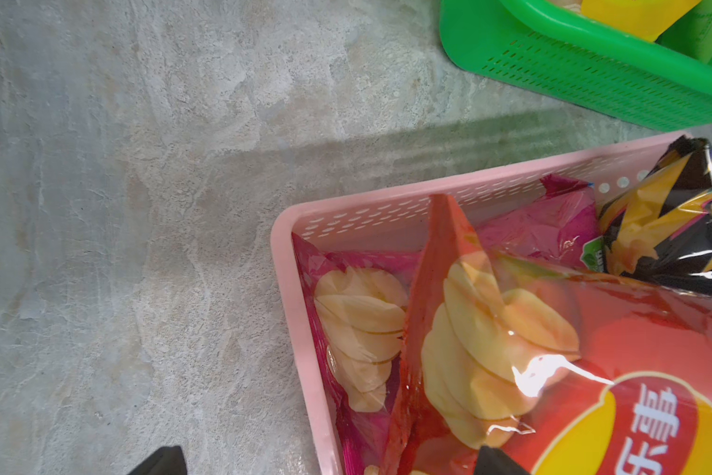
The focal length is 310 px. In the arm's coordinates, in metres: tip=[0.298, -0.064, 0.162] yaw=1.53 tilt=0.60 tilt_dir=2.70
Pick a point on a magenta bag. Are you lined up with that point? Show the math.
Magenta bag: pixel (354, 284)
Where the gripper would land if lowered straight down: (281, 366)
Offset right in the picture ≈ 0.030 m
Offset up in the picture ≈ 0.053 m
Picture right, in the arm's axes = (cos(yaw), sin(yaw)) = (cos(1.53), sin(1.53)) = (0.041, 0.999)
Picture up, in the arm's axes = (-sin(yaw), cos(yaw)) = (-0.999, 0.041)
Move = offset right * picture right + offset up * picture up = 0.030 * (0.041, 0.999) + 0.053 * (-0.999, 0.041) = (-0.052, 0.032) m
Goal = tip + move = (0.298, -0.064) + (-0.052, 0.032) = (0.246, -0.032) m
Length of the move = sqrt((-0.052)^2 + 0.032^2) = 0.061 m
Lined up (within 0.02 m)? 0.061 >= 0.02, so no
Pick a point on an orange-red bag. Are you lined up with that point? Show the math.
Orange-red bag: pixel (626, 384)
Where the gripper would land if lowered straight down: (281, 366)
Offset right in the picture ≈ 0.097 m
Offset up in the picture ≈ 0.018 m (measured in the arm's xy plane; from this camera angle, the point appears below the landing spot)
Picture right, in the arm's axes = (cos(yaw), sin(yaw)) = (cos(1.53), sin(1.53)) = (0.041, 0.999)
Picture up, in the arm's axes = (-sin(yaw), cos(yaw)) = (-0.999, 0.041)
Move = offset right * picture right + offset up * picture up = 0.097 * (0.041, 0.999) + 0.018 * (-0.999, 0.041) = (-0.014, 0.098) m
Goal = tip + move = (0.298, -0.064) + (-0.014, 0.098) = (0.284, 0.034) m
Length of the move = sqrt((-0.014)^2 + 0.098^2) = 0.099 m
Lined up (within 0.02 m)? 0.099 >= 0.02, so no
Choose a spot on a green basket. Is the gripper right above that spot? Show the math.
Green basket: pixel (598, 69)
Where the gripper would land if lowered straight down: (281, 366)
Offset right in the picture ≈ 0.242 m
Offset up in the picture ≈ 0.218 m
Picture right, in the arm's axes = (cos(yaw), sin(yaw)) = (cos(1.53), sin(1.53)) = (0.041, 0.999)
Picture up, in the arm's axes = (-sin(yaw), cos(yaw)) = (-0.999, 0.041)
Move = offset right * picture right + offset up * picture up = 0.242 * (0.041, 0.999) + 0.218 * (-0.999, 0.041) = (-0.208, 0.251) m
Goal = tip + move = (0.298, -0.064) + (-0.208, 0.251) = (0.090, 0.187) m
Length of the move = sqrt((-0.208)^2 + 0.251^2) = 0.326 m
Lined up (within 0.02 m)? 0.326 >= 0.02, so no
